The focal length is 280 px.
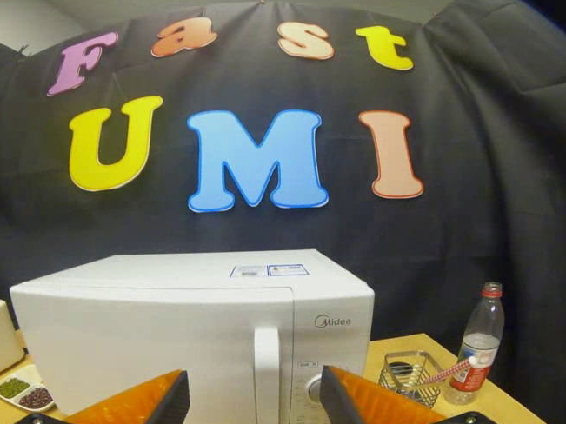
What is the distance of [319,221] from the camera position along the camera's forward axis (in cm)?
68.9

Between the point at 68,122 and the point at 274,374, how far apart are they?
38.30 inches

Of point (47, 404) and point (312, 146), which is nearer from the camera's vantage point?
point (47, 404)

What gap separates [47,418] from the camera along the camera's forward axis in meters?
0.044

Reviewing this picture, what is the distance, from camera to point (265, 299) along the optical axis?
0.218m

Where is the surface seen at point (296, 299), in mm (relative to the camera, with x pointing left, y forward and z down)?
(-11, 219, 80)

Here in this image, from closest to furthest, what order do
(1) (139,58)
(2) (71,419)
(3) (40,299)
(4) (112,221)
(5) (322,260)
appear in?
(2) (71,419)
(3) (40,299)
(5) (322,260)
(4) (112,221)
(1) (139,58)

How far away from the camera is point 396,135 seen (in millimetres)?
747

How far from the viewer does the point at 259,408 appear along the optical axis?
19.9cm

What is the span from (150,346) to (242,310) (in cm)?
9.6

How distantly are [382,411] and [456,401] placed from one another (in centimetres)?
35.6

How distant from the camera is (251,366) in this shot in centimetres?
21.0

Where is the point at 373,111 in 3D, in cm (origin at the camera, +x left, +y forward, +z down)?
(-26.4, 75.9, -34.4)

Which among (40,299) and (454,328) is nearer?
(40,299)

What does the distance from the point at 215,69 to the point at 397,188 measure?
2.122ft

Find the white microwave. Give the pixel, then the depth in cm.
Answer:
(192, 340), 20.9 cm

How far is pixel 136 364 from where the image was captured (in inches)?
8.02

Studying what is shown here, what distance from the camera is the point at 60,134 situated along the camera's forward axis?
67.5cm
